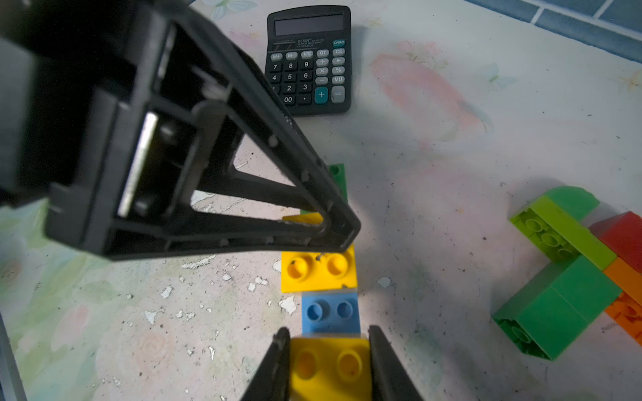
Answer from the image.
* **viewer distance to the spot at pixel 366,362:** 7.8 cm
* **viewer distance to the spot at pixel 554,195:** 20.3 cm
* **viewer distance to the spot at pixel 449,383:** 18.6 cm
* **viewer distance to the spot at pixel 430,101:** 29.7 cm
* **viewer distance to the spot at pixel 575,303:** 17.1 cm
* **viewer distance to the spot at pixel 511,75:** 30.0 cm
